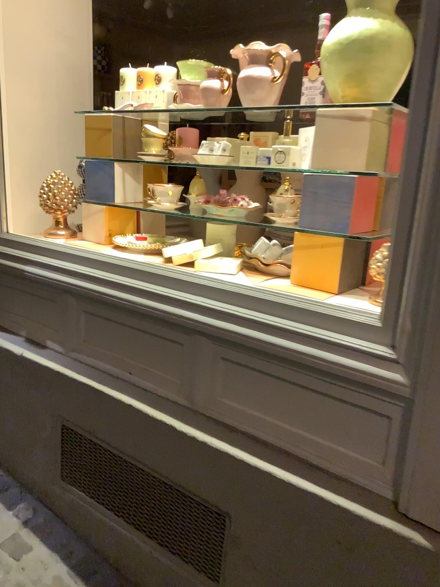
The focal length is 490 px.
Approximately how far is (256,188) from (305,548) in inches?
56.4

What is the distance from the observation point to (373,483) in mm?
986

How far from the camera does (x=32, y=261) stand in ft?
5.28

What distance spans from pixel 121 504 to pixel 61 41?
166cm

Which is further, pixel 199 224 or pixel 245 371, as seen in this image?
pixel 199 224

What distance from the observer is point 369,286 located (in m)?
1.26

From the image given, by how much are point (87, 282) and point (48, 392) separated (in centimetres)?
39

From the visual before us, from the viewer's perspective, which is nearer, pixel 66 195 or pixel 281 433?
pixel 281 433

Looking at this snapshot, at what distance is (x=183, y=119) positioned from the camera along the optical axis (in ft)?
5.43

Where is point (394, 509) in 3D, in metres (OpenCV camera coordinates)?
(0.34, 0.43, 0.94)

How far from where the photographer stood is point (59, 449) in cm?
158

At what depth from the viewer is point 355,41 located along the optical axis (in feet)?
3.75

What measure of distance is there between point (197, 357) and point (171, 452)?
0.82 ft

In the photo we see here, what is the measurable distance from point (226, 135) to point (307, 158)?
1.12ft

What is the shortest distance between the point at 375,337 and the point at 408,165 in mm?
329

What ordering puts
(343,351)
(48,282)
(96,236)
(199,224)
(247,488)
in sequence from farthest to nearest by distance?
(199,224)
(96,236)
(48,282)
(247,488)
(343,351)

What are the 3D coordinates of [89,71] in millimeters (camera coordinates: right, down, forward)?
(-532, -886, 2002)

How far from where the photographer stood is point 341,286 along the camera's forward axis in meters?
1.24

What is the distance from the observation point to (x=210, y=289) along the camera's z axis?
120 cm

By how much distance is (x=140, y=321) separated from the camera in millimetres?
1340

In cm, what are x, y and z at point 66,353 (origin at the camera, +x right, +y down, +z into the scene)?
(-49, 21, 156)

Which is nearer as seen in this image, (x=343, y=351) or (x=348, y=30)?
(x=343, y=351)

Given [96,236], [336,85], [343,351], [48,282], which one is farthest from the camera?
[96,236]
